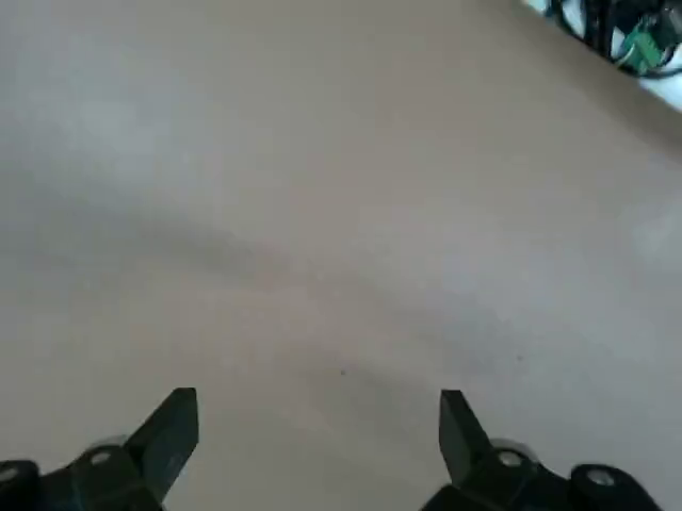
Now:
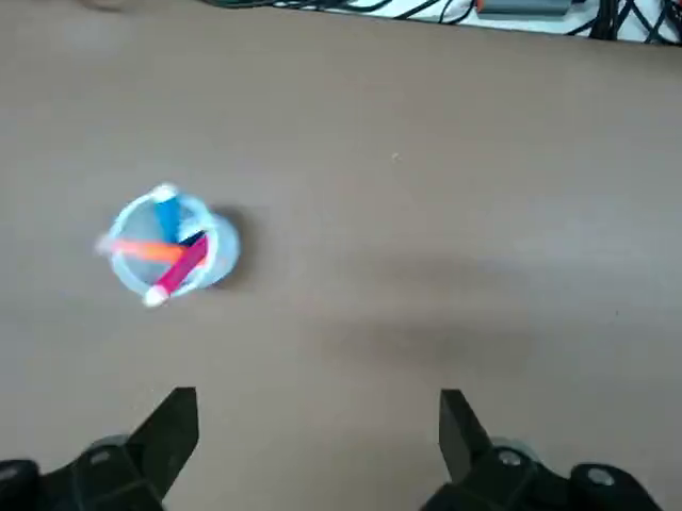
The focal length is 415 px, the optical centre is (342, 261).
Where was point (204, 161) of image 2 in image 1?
out of view
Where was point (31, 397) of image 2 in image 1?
out of view
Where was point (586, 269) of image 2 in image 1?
[326, 325]
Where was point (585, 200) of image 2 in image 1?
[363, 223]
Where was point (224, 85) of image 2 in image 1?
out of view
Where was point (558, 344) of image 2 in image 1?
[244, 419]
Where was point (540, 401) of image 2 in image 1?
[184, 494]
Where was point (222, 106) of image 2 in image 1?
out of view
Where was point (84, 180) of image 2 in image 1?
out of view
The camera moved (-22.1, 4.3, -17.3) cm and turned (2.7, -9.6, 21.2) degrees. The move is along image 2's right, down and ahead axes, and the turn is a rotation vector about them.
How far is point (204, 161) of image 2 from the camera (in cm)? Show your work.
Same point in image 1: out of view, so can't triangulate
Estimated depth ≈ 45.7 cm
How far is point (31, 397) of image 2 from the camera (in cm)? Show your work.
Same point in image 1: out of view, so can't triangulate
Estimated depth ≈ 45.6 cm
